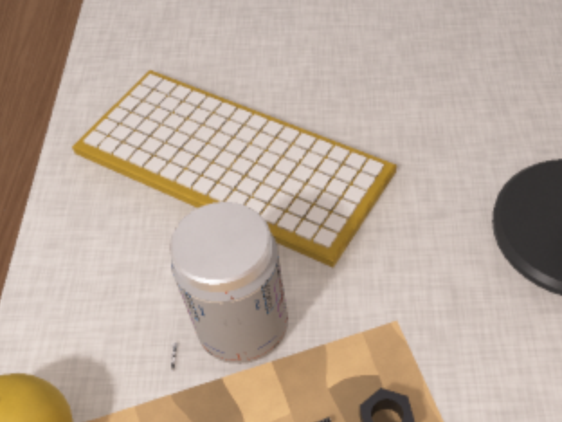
The jar at pixel [231, 282] or the keyboard at pixel [240, 163], farther from camera?
[A] the jar
[B] the keyboard
Answer: [B]
Please tell me the depth of the nut at pixel [393, 404] as seen from the camera.
[A] 2272 mm
[B] 531 mm
[C] 1098 mm
Answer: [B]
Along the viewing direction, how far away is the point at [289, 233]?
[A] 642 mm
[B] 3127 mm
[C] 1089 mm
[D] 1845 mm
Answer: [A]
depth from camera for the point at [281, 110]
[A] 763 mm
[B] 430 mm
Answer: [A]
Estimate the distance between the camera and the point at [258, 260].
[A] 1849 mm
[B] 491 mm
[C] 953 mm
Answer: [B]
need distance the jar at pixel [231, 282] to the nut at pixel [393, 404]
[A] 165 mm
[B] 111 mm
[C] 245 mm
Answer: [A]
Please report the distance between the lens and the point at [276, 222].
[A] 651 mm
[B] 316 mm
Answer: [A]
